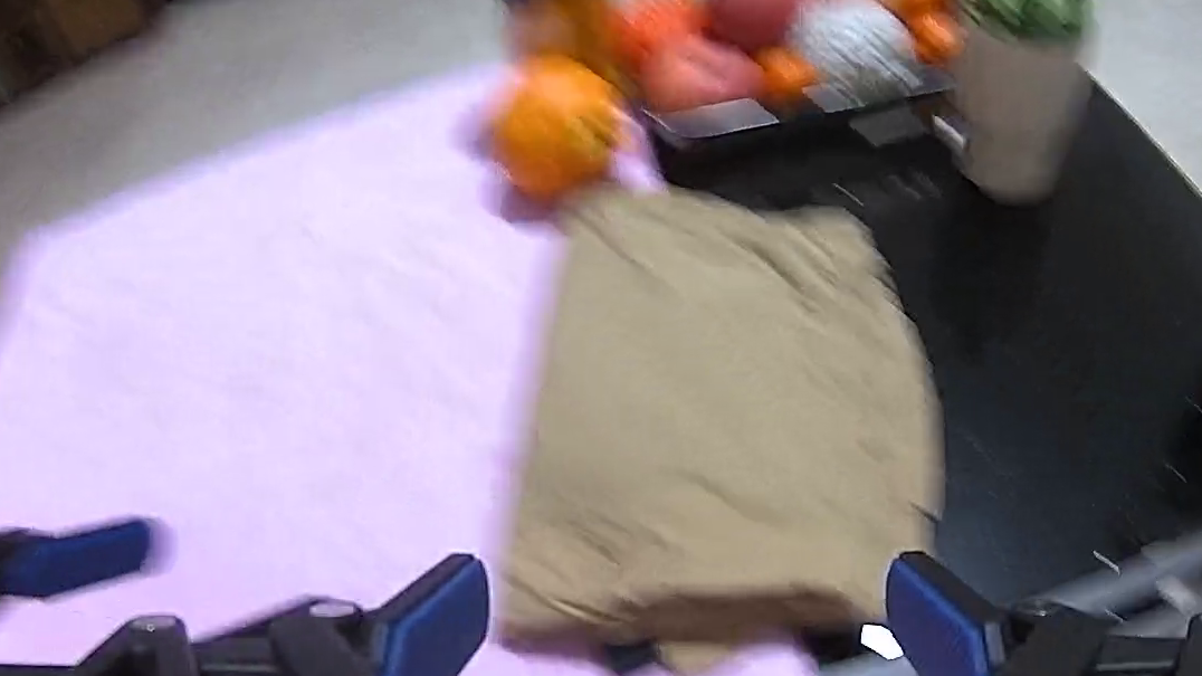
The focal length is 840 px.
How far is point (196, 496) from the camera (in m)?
0.487
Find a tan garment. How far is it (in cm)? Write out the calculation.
Position in the image: (734, 463)
Opposite edges: (539, 400), (941, 472)
Apparent size = sqrt((941 - 539)^2 + (472 - 400)^2) = 408 px
Real size: about 21.9 cm
Depth = focal length * real size / apparent size = 840 * 21.9 / 408 = 45.1 cm
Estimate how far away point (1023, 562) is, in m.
0.405
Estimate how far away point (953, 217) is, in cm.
57.0
